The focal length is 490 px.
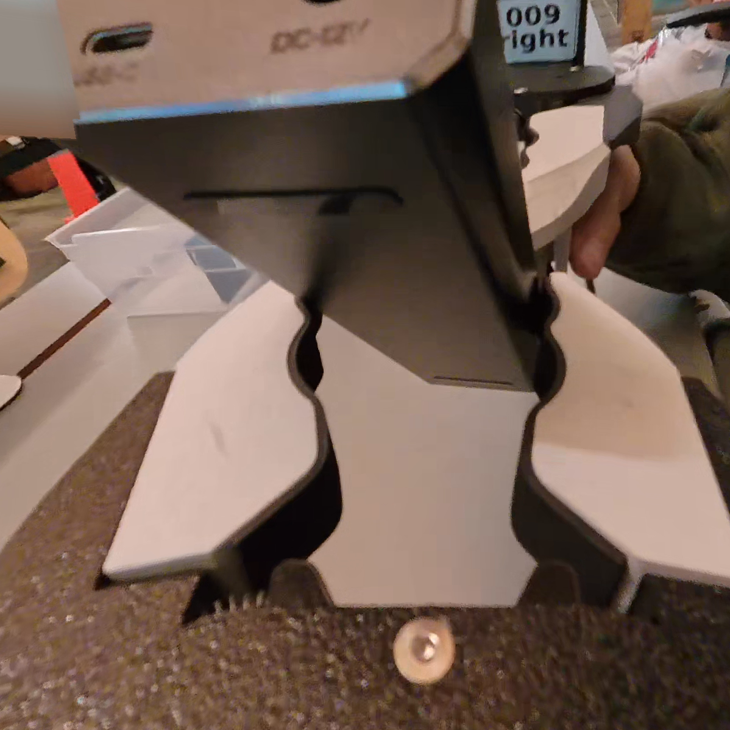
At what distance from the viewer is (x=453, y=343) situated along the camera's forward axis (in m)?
0.113

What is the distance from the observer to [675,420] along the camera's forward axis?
0.075 meters

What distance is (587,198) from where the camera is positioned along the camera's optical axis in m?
0.140

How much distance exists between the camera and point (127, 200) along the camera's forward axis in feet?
1.838

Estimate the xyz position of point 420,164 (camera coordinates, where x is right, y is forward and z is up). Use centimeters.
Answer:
(0.6, 5.1, 2.2)

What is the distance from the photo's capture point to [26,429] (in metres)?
0.450

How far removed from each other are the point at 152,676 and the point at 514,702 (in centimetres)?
3.5

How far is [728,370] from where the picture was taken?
0.877ft

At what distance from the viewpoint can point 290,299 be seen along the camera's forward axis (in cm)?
11.2

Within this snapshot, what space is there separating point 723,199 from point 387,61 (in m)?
0.284

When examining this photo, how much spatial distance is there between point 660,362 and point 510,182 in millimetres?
47

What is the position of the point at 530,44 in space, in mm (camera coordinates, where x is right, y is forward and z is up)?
(79, 208, 153)

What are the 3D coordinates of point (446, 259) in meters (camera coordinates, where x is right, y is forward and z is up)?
(0.013, 0.072, 0.017)

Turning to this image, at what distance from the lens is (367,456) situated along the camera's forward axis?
315mm

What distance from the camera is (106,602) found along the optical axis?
0.065m
